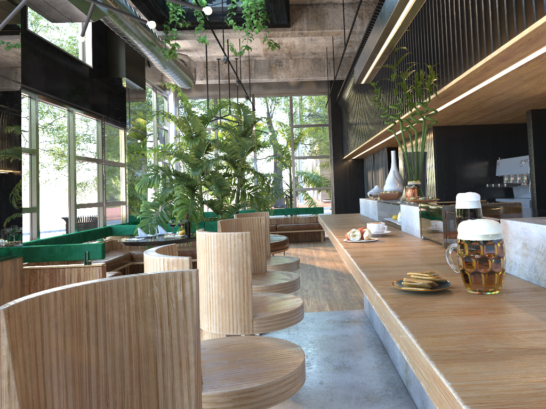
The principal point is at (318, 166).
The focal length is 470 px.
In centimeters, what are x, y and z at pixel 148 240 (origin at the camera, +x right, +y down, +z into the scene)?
(-210, 92, 588)

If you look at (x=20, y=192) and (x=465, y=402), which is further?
(x=20, y=192)

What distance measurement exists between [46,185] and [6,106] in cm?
178

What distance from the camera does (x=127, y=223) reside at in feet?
25.3

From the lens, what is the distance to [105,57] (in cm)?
775

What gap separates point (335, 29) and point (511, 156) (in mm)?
3731

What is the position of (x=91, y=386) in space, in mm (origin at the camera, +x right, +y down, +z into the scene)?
(-494, 480, 1033)

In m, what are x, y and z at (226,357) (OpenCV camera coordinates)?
(-0.33, 0.69, 1.70)

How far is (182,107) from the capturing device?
12.1m

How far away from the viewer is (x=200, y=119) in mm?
8699

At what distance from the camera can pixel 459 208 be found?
1343 millimetres

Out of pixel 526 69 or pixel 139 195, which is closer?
pixel 526 69

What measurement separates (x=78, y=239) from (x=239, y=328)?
5.14 m

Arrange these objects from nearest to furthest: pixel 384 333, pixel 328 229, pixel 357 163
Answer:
1. pixel 328 229
2. pixel 384 333
3. pixel 357 163

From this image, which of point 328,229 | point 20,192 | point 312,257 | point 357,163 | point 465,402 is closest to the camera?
point 465,402

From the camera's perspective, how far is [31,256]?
4.76 m

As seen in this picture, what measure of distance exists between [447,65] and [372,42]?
672 millimetres

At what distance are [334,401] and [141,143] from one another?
6.98 m

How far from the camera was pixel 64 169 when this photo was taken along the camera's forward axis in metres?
6.56

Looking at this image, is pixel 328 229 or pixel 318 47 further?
pixel 318 47

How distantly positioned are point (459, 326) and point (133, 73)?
27.4 feet

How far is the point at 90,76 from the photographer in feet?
23.5

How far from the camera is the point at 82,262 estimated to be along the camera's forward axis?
6.13 metres
